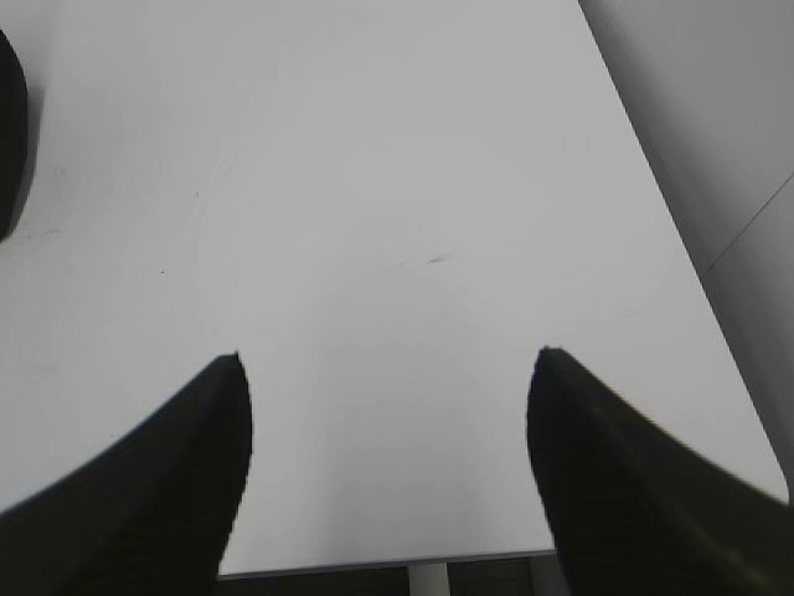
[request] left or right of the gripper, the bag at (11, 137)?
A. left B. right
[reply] A
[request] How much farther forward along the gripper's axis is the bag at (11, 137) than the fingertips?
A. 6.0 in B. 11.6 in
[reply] B
